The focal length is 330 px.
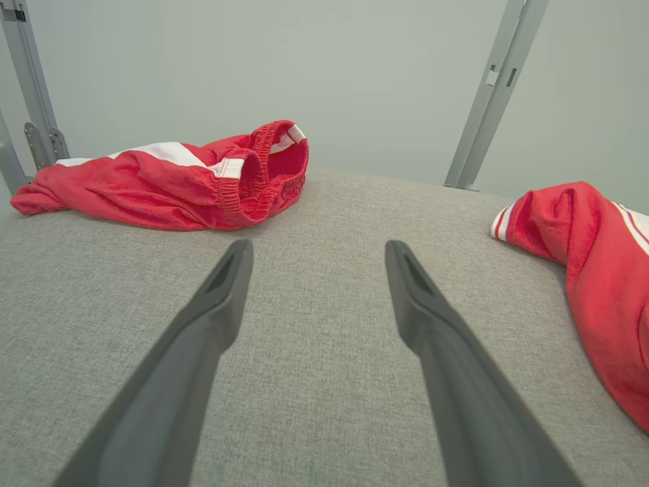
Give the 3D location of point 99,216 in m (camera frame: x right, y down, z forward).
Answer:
(-0.206, -0.025, 0.288)

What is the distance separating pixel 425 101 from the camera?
2.264 ft

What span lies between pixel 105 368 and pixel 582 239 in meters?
0.37

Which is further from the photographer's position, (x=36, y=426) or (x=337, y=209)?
(x=337, y=209)

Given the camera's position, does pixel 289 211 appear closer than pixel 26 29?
Yes

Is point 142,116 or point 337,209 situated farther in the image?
point 142,116

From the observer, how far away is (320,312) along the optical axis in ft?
0.77

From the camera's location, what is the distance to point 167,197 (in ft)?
0.94

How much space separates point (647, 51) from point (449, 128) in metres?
0.38

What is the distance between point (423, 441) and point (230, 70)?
728 millimetres

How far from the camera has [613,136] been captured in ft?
2.32

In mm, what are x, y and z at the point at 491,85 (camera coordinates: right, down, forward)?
(339, -321, 667)

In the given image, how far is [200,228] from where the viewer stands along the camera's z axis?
0.950ft

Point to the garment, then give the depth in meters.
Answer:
[620, 305], 0.243 meters

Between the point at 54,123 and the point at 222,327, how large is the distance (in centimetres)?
98.1

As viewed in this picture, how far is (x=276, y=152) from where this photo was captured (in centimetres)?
36.0

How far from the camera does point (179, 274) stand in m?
0.25

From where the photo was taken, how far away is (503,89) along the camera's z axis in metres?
0.67
